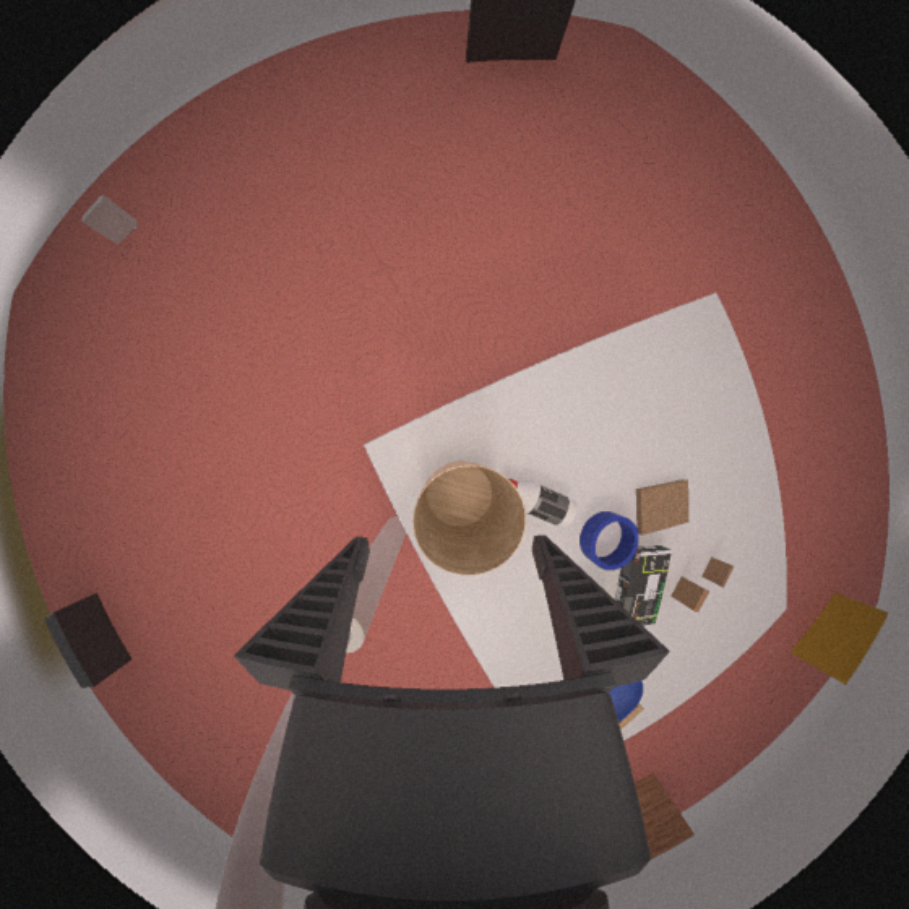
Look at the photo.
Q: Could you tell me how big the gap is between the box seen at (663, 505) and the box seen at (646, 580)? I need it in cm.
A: About 3 centimeters.
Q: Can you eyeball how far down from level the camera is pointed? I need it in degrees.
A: About 87 deg.
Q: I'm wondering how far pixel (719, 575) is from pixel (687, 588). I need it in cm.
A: About 8 centimeters.
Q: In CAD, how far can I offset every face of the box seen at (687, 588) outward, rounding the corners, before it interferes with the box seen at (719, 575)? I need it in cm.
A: About 5 centimeters.
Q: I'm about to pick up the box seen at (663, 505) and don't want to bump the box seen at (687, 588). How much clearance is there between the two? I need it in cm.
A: About 12 centimeters.
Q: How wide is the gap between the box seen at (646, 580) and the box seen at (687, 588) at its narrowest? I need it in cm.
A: About 6 centimeters.
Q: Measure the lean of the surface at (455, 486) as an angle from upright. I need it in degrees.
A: About 90 deg.
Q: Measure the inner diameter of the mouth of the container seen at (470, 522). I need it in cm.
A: About 11 centimeters.
